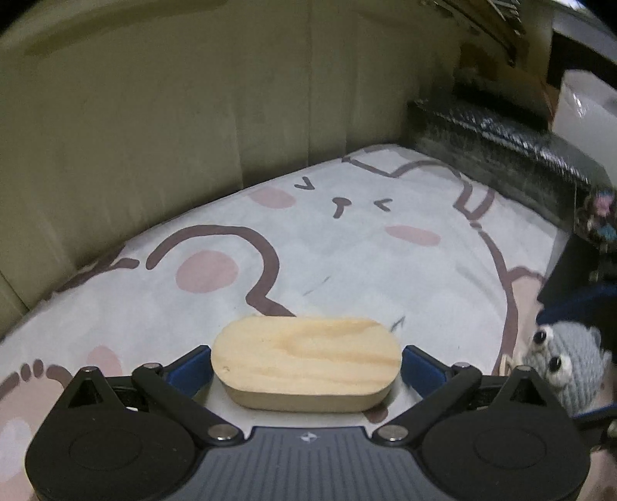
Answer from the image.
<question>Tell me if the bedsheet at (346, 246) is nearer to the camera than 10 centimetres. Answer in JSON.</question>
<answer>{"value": false}</answer>
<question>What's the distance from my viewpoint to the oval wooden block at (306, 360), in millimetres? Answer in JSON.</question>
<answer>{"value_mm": 128}</answer>
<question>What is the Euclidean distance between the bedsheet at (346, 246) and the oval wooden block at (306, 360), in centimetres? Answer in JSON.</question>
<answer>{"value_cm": 11.7}</answer>
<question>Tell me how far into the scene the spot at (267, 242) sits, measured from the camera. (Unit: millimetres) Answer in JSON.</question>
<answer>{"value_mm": 224}</answer>
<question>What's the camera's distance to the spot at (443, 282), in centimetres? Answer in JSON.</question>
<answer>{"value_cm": 19.3}</answer>
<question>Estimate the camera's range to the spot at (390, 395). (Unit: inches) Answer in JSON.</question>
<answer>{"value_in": 5.3}</answer>
